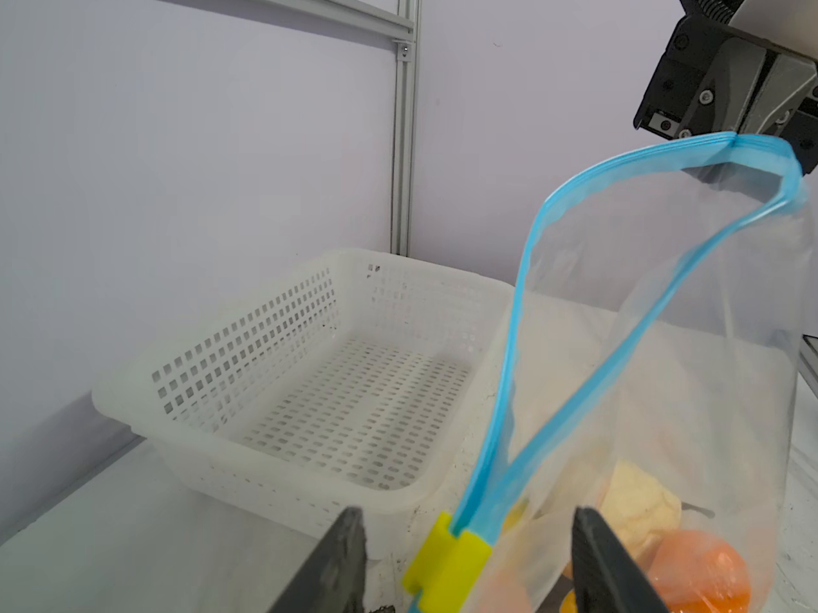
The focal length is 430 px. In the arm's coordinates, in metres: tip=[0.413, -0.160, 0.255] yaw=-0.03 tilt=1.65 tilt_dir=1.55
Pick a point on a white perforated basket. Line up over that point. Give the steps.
White perforated basket: pixel (269, 335)
Spot straight below the gripper: (470, 537)
Gap right in the picture ≈ -0.206 m
Gap up in the picture ≈ 0.351 m
Picture right, in the arm's axes = (cos(yaw), sin(yaw)) = (cos(-0.03), sin(-0.03)) = (1.000, -0.030)
Picture up, in the arm's axes = (-sin(yaw), cos(yaw)) = (0.030, 1.000)
Move = gap right * picture right + gap up * picture up = -0.206 * (1.000, -0.030) + 0.351 * (0.030, 1.000) = (-0.195, 0.357) m
Goal = tip + move = (0.413, -0.160) + (-0.195, 0.357) = (0.218, 0.197) m
Length of the move = sqrt((-0.195)^2 + 0.357^2) = 0.407 m
Lined up already (within 0.02 m)? 0.407 >= 0.02, so no
